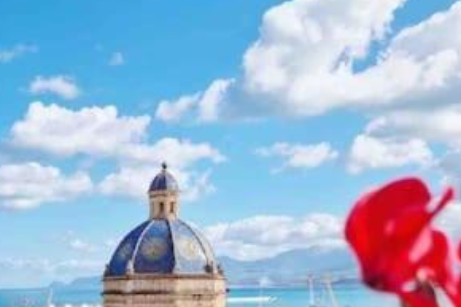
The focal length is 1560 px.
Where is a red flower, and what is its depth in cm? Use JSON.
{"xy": [399, 236], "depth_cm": 61.8}
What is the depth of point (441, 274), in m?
0.630
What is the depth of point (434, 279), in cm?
63.1
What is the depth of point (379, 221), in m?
0.622
